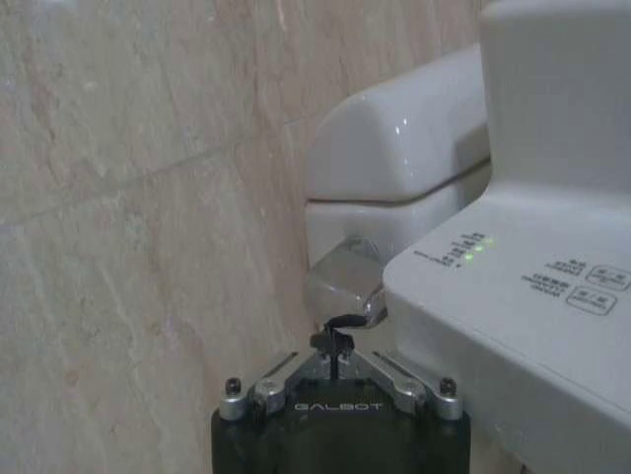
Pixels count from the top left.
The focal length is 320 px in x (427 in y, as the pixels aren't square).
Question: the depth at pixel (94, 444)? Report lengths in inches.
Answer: 10.3 inches or so.

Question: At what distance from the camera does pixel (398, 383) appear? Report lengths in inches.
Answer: About 5.4 inches.

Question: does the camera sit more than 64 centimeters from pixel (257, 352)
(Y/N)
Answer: N

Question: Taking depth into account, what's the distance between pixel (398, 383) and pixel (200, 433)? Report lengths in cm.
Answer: Close to 23.5 centimeters.

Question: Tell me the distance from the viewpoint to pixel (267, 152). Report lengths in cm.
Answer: 33.2 centimeters.

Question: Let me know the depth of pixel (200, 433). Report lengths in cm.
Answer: Pixel (200, 433) sits about 30.0 centimeters away.

